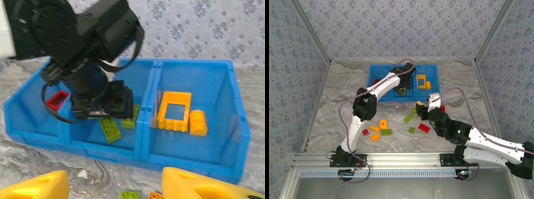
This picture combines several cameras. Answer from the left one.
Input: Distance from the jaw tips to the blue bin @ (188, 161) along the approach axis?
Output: 0.165 m from the fingertips.
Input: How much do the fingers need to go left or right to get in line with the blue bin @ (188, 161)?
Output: 0.123 m to the right, roughly.
